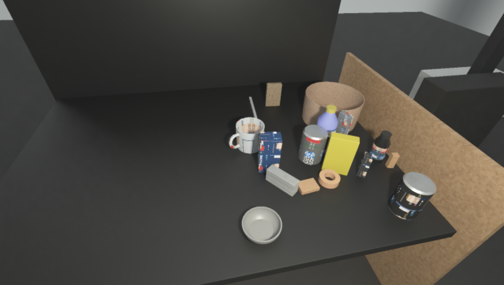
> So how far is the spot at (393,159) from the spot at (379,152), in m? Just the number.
0.04
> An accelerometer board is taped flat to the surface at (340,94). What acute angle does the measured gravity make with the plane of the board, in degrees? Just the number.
1
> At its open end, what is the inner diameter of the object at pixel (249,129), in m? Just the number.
0.09
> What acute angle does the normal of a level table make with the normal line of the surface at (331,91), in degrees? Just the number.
89
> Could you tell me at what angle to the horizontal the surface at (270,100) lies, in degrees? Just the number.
90
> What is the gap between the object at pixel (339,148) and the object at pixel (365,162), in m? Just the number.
0.03
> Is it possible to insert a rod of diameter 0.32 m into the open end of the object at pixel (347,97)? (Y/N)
N
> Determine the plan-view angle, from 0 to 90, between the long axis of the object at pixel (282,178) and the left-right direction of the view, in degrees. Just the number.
40
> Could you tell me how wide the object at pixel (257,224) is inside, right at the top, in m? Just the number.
0.09
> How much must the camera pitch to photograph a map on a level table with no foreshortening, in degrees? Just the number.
50
